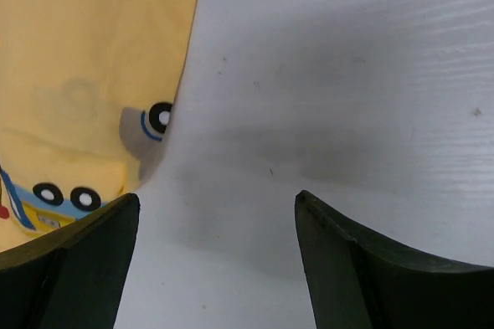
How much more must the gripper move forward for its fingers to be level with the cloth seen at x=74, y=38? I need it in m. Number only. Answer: 0.075
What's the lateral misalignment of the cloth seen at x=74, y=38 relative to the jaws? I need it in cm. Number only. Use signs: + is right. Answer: -7.4
